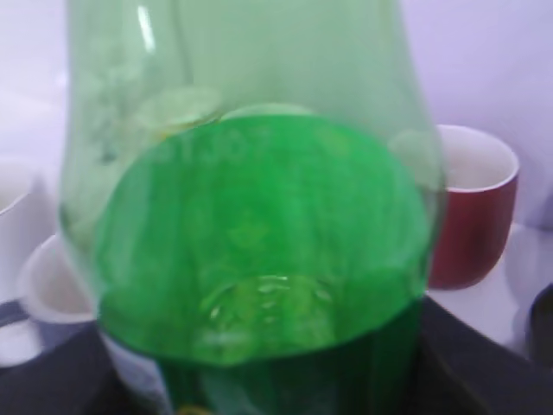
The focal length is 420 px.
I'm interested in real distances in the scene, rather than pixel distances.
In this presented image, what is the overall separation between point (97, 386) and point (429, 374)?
49mm

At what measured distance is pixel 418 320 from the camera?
8.1cm

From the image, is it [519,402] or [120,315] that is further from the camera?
[120,315]

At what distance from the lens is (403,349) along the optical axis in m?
0.074

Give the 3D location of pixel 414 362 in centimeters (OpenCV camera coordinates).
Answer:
(2.2, 2.8, 6.9)

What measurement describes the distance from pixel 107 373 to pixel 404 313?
54 mm

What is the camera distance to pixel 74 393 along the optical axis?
5.9cm

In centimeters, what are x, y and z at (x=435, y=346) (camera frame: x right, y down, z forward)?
(2.7, 2.6, 7.2)

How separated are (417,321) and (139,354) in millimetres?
51

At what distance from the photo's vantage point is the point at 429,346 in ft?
0.238

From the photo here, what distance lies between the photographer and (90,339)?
7.6cm

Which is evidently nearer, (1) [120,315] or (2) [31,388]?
(2) [31,388]

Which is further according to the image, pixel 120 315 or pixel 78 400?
pixel 120 315

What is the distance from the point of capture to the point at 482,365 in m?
0.066

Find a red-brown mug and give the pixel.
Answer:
[467,208]

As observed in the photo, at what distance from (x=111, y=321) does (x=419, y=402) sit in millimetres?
57

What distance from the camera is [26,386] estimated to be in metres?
0.061

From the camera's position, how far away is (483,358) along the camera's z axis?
6.9 cm
